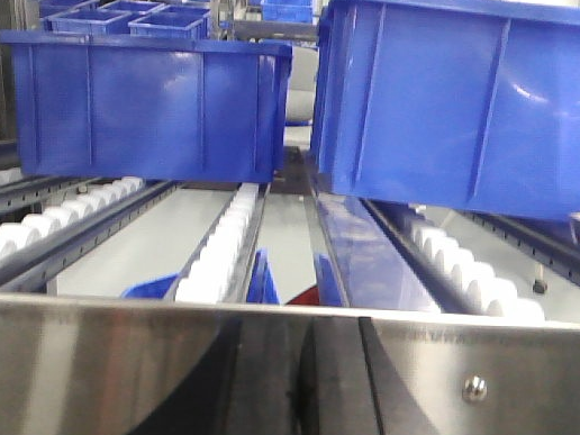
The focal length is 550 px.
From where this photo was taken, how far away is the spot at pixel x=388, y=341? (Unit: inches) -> 7.2 inches
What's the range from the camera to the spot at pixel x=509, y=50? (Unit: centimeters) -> 45.6 centimeters
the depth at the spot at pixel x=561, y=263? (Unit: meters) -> 0.454 meters
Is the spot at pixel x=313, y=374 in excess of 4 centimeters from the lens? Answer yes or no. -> yes
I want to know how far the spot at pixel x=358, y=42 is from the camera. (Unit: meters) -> 0.455 meters
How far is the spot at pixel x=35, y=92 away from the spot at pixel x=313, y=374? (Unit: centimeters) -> 67.5 centimeters
